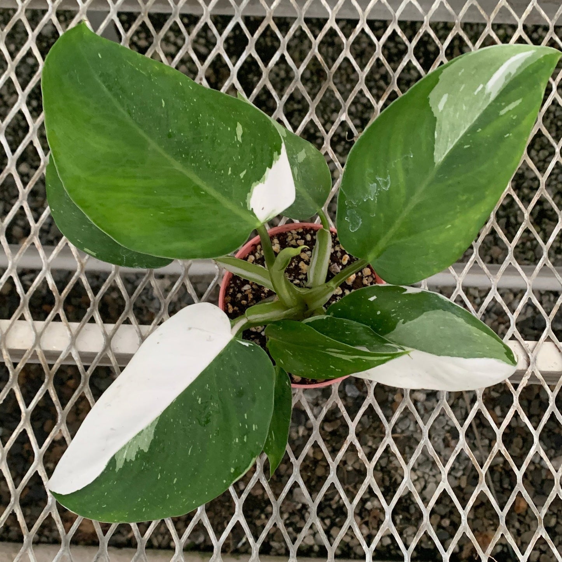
(1) Estimate the pink plastic pot at 251,248's real width, not how big it looks in the image. Report lengths in inches.
Solution: 4.3
(2) how wide the potted plant at 227,189 is? Report lengths in inches.
Solution: 12.1
(3) How far is the pink plastic pot at 251,248 from where the picture was taken? Report lengths in inches.
Solution: 20.9
